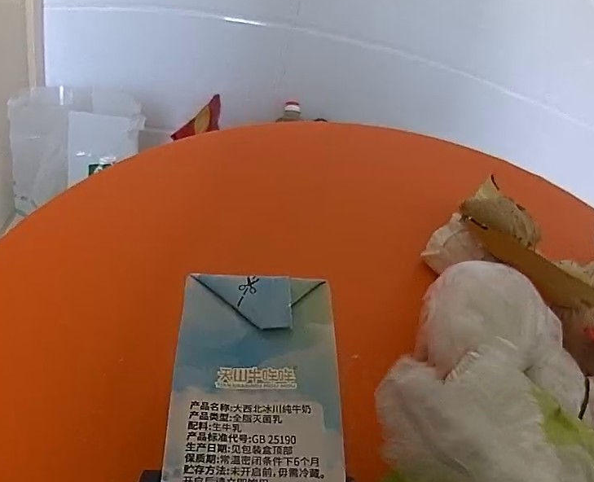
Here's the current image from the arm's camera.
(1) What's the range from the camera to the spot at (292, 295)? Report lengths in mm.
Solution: 120 mm.
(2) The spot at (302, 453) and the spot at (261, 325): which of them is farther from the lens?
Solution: The spot at (261, 325).
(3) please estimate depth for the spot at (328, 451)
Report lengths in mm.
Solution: 93 mm.
